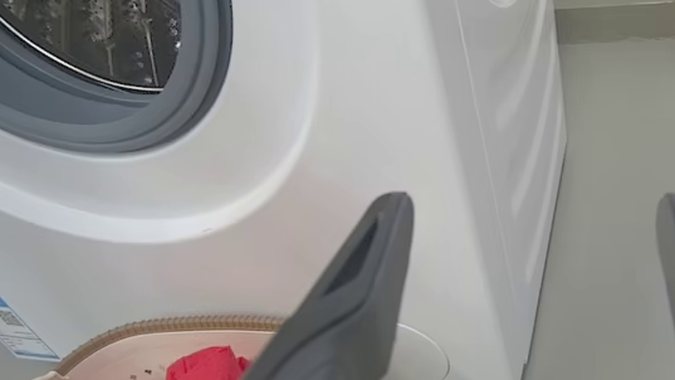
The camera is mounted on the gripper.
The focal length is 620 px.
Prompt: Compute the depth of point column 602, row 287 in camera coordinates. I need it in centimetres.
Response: 61.1 centimetres.

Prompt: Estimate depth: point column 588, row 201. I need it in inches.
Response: 28.0 inches.

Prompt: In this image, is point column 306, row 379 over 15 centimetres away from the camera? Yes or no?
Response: No.

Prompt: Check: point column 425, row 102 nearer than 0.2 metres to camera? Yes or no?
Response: No.

